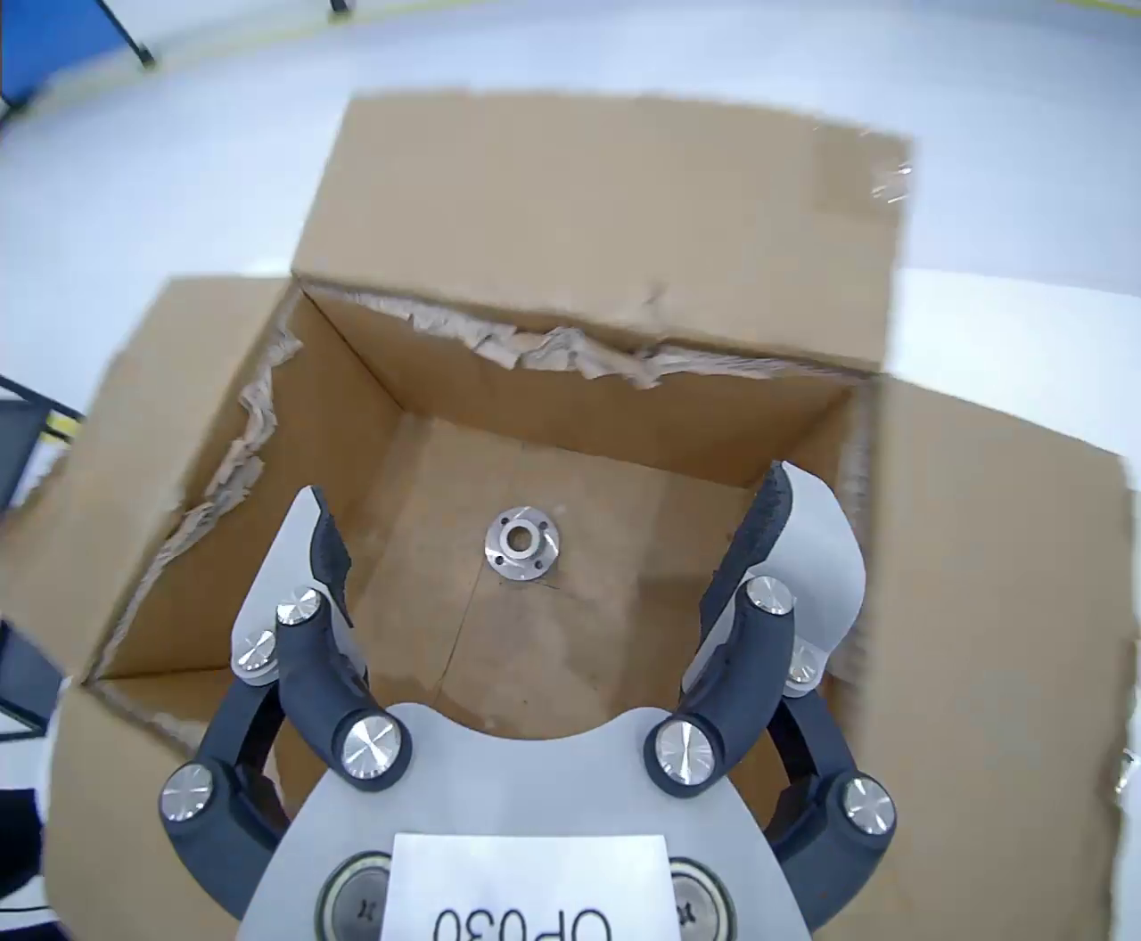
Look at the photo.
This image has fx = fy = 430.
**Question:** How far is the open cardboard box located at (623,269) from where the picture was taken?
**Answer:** 204 mm.

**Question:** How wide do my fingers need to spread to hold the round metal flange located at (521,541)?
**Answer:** 56 mm.

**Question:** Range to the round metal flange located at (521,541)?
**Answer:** 322 mm.

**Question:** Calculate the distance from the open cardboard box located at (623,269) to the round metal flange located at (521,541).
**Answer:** 203 mm.

